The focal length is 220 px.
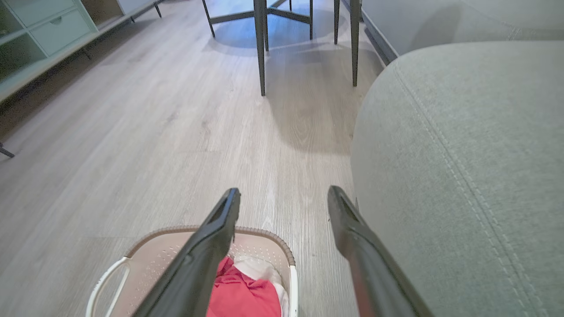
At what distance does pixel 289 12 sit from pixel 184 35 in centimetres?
87.7

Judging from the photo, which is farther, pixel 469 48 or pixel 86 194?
pixel 86 194

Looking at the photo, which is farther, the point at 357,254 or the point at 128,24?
the point at 128,24

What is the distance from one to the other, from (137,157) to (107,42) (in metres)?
1.830

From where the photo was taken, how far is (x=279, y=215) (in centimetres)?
54.9

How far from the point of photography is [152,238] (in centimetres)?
37.8

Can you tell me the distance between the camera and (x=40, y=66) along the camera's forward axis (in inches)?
44.58

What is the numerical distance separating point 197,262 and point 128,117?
114.1 centimetres

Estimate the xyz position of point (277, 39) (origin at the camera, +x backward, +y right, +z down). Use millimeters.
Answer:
(-1371, -22, -748)

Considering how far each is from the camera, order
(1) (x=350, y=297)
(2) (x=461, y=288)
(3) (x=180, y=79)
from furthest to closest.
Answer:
(3) (x=180, y=79) → (1) (x=350, y=297) → (2) (x=461, y=288)

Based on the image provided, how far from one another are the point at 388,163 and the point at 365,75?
794mm

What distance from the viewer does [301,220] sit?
533mm

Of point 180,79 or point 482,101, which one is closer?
point 482,101

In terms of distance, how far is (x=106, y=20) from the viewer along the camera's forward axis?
1709 mm

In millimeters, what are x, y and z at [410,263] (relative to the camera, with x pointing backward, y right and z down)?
(-224, 136, 113)

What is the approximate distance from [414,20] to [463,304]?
859mm

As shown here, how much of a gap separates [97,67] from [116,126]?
3.094 feet

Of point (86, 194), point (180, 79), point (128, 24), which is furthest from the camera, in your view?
point (128, 24)

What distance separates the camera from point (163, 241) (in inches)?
15.24

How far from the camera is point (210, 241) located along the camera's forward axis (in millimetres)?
77

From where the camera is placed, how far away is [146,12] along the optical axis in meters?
2.465

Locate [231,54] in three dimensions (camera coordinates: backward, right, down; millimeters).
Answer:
(-1304, -299, -617)

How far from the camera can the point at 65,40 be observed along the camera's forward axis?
127.4 centimetres
